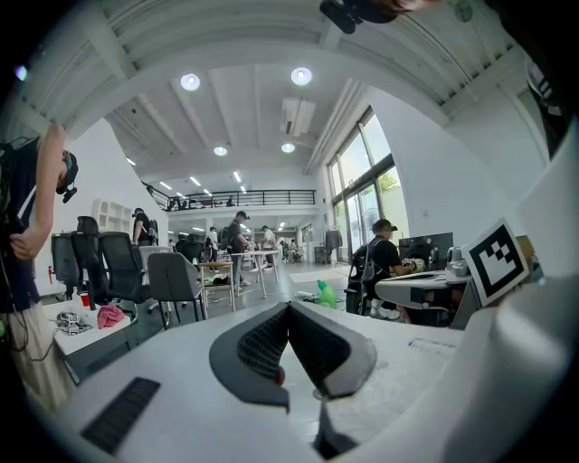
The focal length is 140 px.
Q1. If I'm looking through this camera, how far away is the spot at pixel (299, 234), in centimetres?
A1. 646.8cm

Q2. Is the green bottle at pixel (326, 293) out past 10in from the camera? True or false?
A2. true

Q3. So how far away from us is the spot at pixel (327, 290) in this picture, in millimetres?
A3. 439mm

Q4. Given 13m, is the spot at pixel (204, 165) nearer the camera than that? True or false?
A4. true

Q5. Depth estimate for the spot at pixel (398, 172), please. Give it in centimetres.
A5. 206.6cm

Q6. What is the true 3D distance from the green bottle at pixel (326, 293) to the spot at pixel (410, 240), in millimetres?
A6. 1746mm

